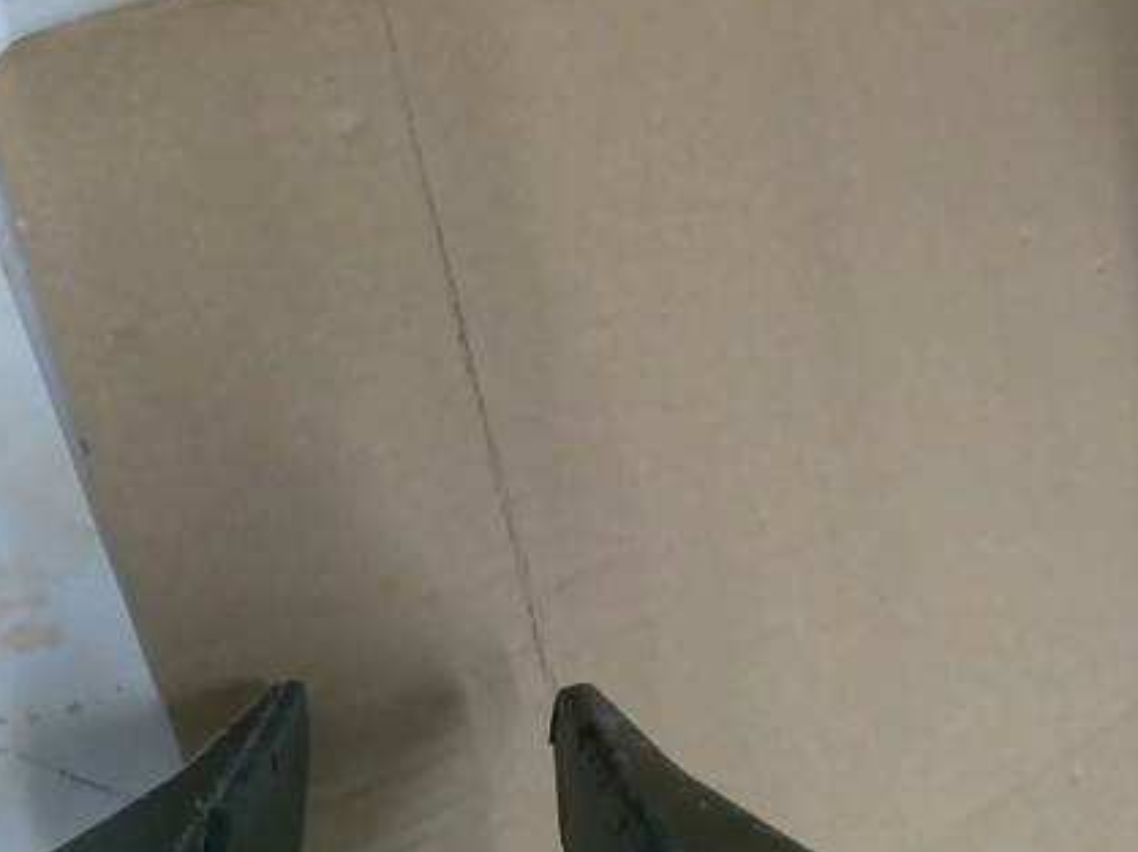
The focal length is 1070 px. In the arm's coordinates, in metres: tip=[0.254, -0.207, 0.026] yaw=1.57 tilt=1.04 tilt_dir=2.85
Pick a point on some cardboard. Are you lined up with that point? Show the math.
Cardboard: at (744, 328)
Going straight down, the gripper lands at: (401, 710)
Error right in the image ≈ 0.064 m
Error up in the image ≈ 0.068 m
Image right, in the arm's axes = (cos(yaw), sin(yaw)) = (cos(1.57), sin(1.57)) = (0.001, 1.000)
Image up, in the arm's axes = (-sin(yaw), cos(yaw)) = (-1.000, 0.001)
Move = error right × image right + error up × image up = 0.064 × (0.001, 1.000) + 0.068 × (-1.000, 0.001) = (-0.068, 0.064) m
Target = tip + move = (0.254, -0.207) + (-0.068, 0.064) = (0.186, -0.143) m
Distance to move = √((-0.068)² + 0.064²) = 0.093 m
Lined up (within 0.02 m)? 0.093 ≥ 0.02, so no
